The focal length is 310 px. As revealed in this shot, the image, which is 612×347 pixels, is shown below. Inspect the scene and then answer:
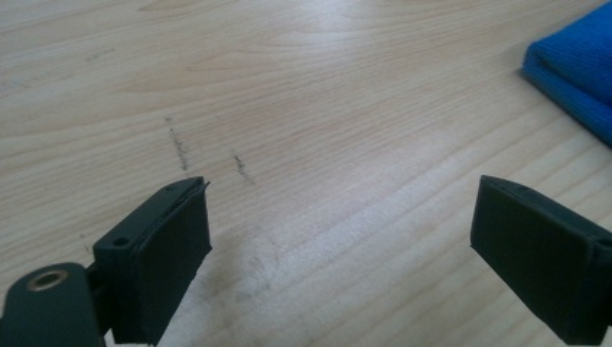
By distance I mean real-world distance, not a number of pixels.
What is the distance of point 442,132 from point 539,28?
0.11m

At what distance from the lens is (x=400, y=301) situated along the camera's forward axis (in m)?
0.11

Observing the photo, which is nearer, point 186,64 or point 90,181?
point 90,181

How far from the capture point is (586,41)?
14.3 cm

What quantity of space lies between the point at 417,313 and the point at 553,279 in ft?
0.17

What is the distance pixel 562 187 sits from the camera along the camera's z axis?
0.450 feet

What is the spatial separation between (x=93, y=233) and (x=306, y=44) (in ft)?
0.44

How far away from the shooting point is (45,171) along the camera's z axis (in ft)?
0.42

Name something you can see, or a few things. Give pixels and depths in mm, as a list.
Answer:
- folded blue cloth (576, 68): 145 mm

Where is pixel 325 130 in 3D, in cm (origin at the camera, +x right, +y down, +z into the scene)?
(0.9, -2.0, 14.4)

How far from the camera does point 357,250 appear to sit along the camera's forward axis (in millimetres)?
120

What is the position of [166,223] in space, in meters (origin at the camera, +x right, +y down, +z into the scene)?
(-0.032, 0.011, 0.071)

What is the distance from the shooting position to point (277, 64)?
0.16 m

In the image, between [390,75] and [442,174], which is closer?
[442,174]

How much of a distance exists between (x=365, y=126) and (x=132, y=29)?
136mm

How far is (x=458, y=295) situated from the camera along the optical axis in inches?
4.50

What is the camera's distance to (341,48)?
6.68 inches
